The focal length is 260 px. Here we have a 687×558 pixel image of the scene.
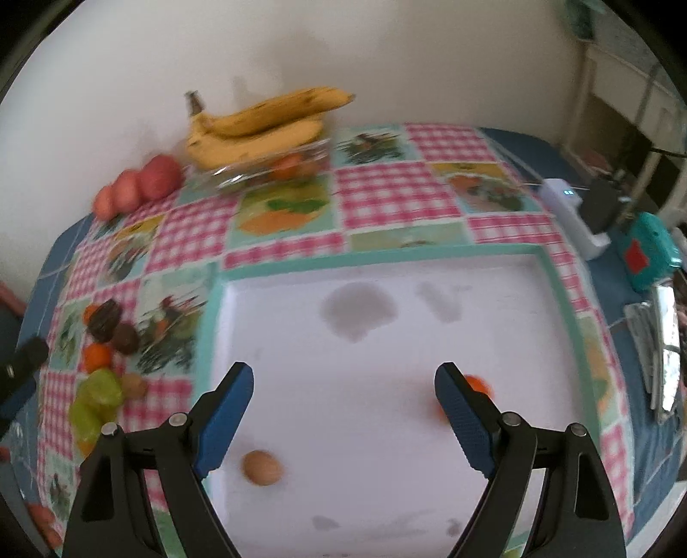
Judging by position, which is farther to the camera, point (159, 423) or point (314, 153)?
point (314, 153)

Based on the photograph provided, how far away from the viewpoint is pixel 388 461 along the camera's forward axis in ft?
0.49

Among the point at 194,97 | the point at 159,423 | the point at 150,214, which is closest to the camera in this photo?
the point at 159,423

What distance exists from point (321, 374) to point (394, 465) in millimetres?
84

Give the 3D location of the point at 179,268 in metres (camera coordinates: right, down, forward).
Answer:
(-0.180, -0.030, 0.251)

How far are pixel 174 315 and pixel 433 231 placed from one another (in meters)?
0.27

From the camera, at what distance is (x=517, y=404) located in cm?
15.4

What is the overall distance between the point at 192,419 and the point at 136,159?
1.777 feet

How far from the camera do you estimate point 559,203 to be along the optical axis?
0.755ft

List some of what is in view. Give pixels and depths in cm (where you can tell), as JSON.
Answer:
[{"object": "white tray", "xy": [558, 274], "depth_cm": 17.0}, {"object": "teal box", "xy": [649, 253]}, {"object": "orange", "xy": [478, 384]}, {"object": "small brown nut", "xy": [263, 467], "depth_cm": 13.6}]

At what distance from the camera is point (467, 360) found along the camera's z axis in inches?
6.98

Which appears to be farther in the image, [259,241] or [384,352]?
[259,241]

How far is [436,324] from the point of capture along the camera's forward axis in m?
0.19

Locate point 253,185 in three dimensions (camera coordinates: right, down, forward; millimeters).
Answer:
(-113, -141, 304)

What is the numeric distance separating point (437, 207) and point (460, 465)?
0.23 metres

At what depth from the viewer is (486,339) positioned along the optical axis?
183mm

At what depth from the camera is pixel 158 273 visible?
25.2 cm

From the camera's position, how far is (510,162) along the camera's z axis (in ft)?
0.99
